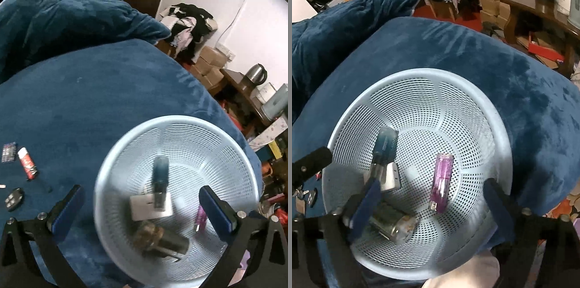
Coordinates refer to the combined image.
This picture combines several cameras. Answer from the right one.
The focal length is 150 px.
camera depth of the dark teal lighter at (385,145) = 22.1cm.
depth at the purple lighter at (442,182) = 19.1cm.
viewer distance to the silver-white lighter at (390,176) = 21.1cm.
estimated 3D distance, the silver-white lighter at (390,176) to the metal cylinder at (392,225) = 7.5cm.
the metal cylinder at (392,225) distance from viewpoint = 15.6cm.
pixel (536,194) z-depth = 15.9cm.
